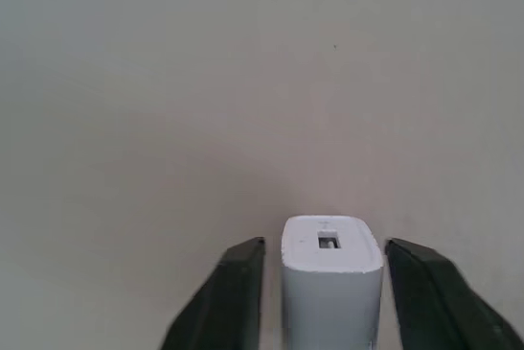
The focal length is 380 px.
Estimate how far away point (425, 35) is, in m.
0.101
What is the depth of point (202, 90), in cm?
10.6
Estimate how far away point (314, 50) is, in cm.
10.3
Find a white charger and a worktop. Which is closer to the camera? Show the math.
White charger: pixel (332, 316), depth: about 8.7 cm
Worktop: pixel (268, 105), depth: about 10.7 cm
Compare the depths: 8.7 < 10.7
Closer to the camera: white charger
